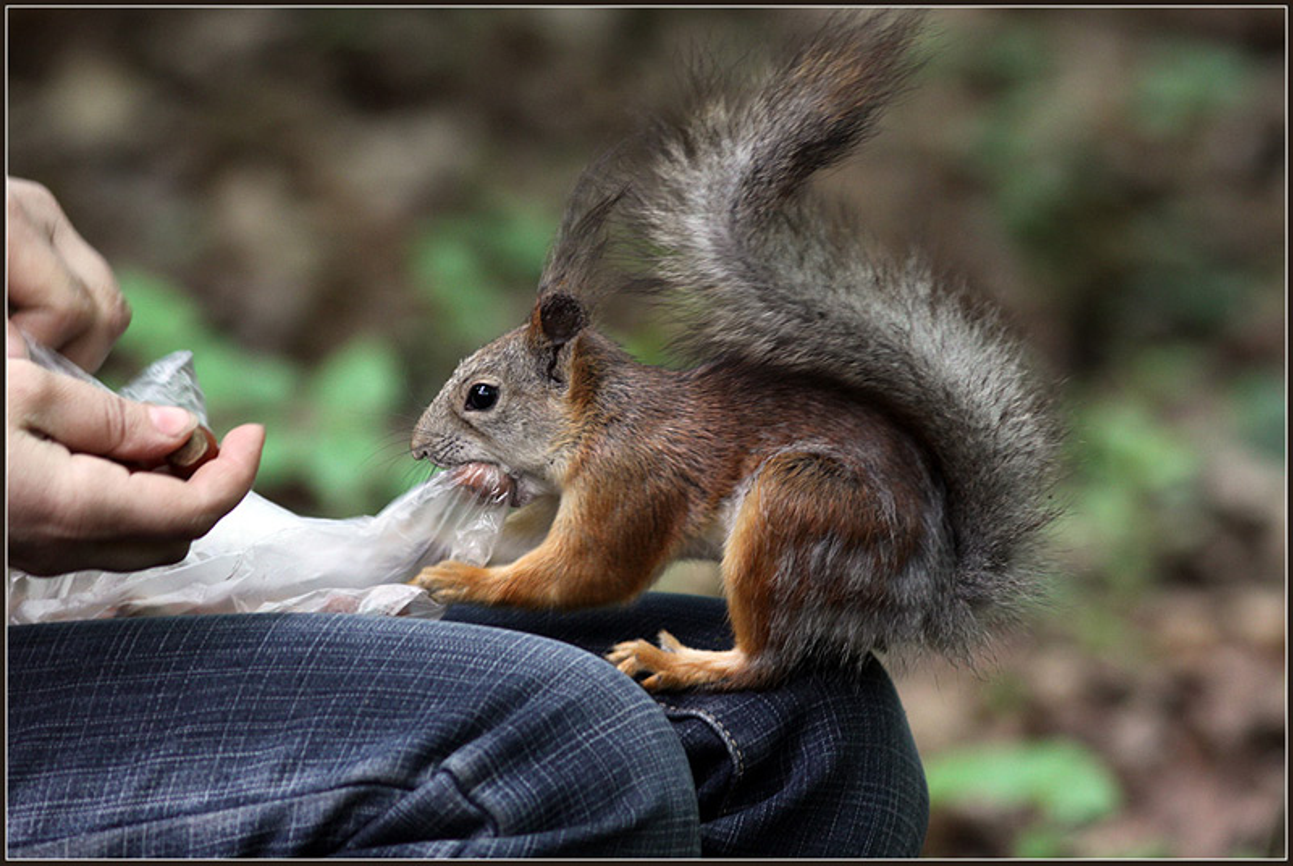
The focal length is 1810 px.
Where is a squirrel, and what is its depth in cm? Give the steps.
Pixel: (774, 399)
Edges: (682, 113), (833, 661)
Size in the image = sqrt((833 - 682)**2 + (661 - 113)**2) = 568 px
Physical size ~ 19.3 cm
Distance = focal length * physical size / size in the image = 1810 * 19.3 / 568 = 61.5 cm
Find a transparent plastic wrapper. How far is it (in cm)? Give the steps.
Pixel: (273, 545)
Edges: (12, 574), (492, 545)
Size in the image = sqrt((492 - 12)**2 + (574 - 545)**2) = 481 px
Physical size ~ 15.6 cm
Distance = focal length * physical size / size in the image = 1810 * 15.6 / 481 = 58.7 cm
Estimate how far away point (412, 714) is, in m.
0.505
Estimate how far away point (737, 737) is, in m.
0.552
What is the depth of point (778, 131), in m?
0.593
